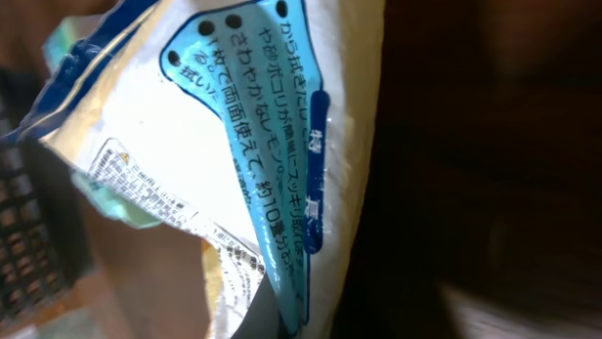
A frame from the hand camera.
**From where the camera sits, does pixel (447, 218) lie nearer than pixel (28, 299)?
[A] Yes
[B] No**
A

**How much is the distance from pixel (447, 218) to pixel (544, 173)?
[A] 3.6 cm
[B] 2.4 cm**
B

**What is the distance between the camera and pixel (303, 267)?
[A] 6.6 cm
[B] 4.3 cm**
A

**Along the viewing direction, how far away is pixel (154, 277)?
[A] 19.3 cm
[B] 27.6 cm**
B

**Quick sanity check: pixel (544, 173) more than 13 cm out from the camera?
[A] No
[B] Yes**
A

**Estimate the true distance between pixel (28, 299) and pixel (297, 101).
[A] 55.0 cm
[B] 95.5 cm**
A

